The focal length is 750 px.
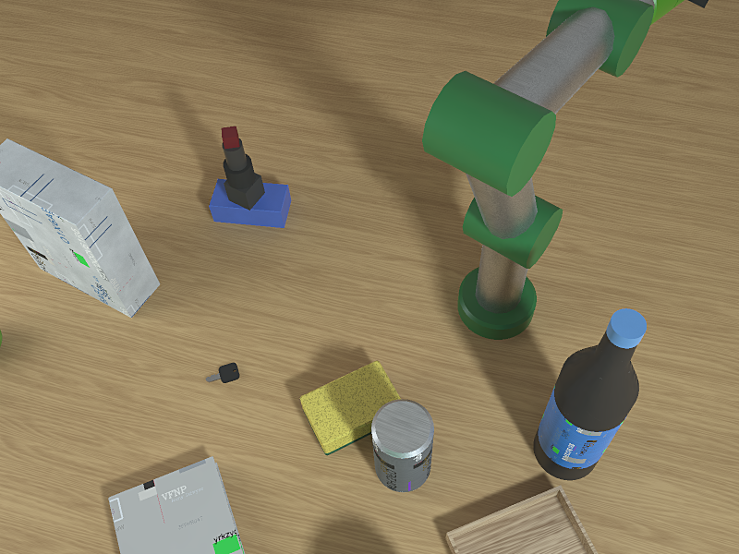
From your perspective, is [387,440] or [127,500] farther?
[127,500]

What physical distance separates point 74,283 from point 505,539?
655mm

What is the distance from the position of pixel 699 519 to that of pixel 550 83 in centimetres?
52.5

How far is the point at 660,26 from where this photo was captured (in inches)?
51.28

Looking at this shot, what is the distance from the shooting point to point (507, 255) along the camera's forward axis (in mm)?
834

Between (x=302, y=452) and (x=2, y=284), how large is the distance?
19.78 inches

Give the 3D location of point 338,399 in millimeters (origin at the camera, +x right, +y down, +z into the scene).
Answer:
(-37, 147, 902)

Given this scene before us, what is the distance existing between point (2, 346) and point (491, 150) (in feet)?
2.423

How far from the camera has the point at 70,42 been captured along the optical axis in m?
1.338

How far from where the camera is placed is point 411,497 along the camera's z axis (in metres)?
0.871

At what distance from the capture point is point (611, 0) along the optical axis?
2.513 feet

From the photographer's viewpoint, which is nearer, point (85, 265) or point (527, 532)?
point (527, 532)

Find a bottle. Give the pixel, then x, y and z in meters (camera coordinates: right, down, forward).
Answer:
[590, 400], at (0.210, 0.117, 0.713)

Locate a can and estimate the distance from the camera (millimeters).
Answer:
[403,444], 779 millimeters

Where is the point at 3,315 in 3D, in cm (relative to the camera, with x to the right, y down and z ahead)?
(-50.1, 5.2, 102.9)

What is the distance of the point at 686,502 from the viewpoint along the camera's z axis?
0.856 meters

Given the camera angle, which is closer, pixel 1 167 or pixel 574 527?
pixel 574 527

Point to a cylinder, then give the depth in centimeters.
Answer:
[236,157], 99.2 centimeters

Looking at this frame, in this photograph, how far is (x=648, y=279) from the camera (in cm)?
102.2

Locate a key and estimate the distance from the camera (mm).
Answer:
(225, 374), 963 mm

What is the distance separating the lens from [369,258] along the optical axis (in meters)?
1.058
